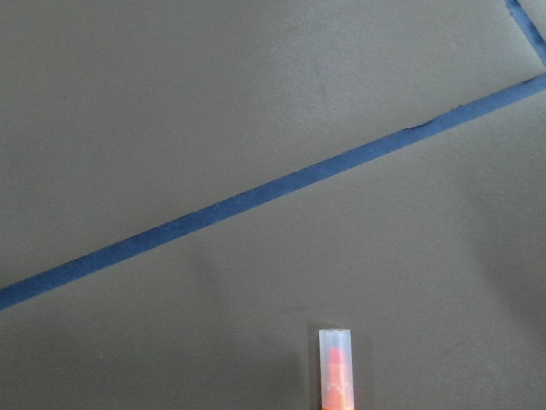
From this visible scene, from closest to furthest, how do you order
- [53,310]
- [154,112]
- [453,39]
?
[53,310] → [154,112] → [453,39]

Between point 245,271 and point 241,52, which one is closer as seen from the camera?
point 245,271

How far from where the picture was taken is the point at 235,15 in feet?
0.807

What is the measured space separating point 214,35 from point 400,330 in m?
0.201

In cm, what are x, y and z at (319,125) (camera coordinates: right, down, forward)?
(2.7, -4.8, 23.3)

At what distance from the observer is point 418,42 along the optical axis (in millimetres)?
250

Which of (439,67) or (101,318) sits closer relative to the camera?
(101,318)

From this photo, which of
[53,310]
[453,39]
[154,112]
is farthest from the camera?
[453,39]

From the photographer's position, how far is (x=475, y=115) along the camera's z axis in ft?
0.791

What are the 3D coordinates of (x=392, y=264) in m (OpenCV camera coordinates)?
(0.065, 0.031, 0.217)

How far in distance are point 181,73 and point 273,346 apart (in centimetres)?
16.3

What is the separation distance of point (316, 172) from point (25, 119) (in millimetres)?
167

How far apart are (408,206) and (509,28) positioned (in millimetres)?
143

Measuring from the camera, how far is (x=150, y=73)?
0.234 m

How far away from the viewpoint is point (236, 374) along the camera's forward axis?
200 millimetres

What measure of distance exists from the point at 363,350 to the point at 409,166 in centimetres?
10.6

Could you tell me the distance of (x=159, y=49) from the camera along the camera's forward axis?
0.779ft

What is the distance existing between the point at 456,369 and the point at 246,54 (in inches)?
8.36

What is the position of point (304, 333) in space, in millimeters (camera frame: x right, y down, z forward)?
(16, 65, 206)

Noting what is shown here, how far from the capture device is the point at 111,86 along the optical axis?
23.0 centimetres

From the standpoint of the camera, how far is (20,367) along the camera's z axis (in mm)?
194

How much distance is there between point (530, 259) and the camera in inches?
8.77

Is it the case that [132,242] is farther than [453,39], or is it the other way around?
[453,39]
